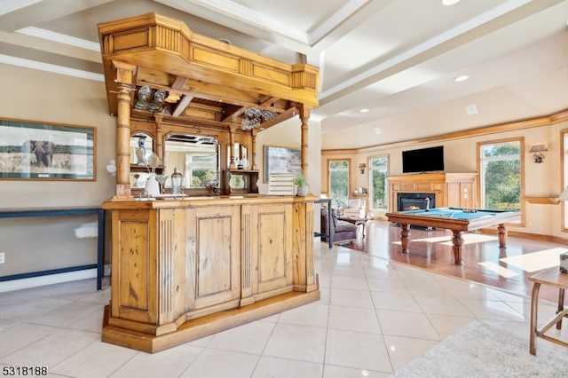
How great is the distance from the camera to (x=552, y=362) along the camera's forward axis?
1.77 m

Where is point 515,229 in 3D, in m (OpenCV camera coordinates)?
(5.81, 1.02, 6.90)

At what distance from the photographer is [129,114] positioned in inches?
80.6

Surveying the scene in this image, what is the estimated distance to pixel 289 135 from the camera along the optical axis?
5512mm

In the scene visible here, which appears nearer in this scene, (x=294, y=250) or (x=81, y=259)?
(x=294, y=250)

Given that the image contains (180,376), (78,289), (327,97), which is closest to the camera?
(180,376)

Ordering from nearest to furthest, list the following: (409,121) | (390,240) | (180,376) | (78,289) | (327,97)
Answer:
(180,376)
(78,289)
(327,97)
(390,240)
(409,121)

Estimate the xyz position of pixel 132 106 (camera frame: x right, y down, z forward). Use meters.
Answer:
(-1.77, -0.96, 3.21)

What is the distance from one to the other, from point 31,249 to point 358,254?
451 centimetres

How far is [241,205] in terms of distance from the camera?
237cm

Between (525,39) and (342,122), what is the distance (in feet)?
16.0

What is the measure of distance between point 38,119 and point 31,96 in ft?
0.89

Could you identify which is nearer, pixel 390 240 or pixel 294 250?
pixel 294 250

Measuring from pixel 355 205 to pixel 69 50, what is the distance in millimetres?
9233

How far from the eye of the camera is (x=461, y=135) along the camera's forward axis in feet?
26.5

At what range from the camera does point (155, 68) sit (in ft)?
6.72

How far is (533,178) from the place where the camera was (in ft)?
21.6

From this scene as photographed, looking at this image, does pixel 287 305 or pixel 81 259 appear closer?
pixel 287 305

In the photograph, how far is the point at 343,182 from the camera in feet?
38.2

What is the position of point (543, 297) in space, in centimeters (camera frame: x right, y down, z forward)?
(276, 116, 292)

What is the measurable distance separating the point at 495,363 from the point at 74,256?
14.3 feet

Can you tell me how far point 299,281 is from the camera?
2736mm

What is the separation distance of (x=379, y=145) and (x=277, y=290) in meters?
9.10
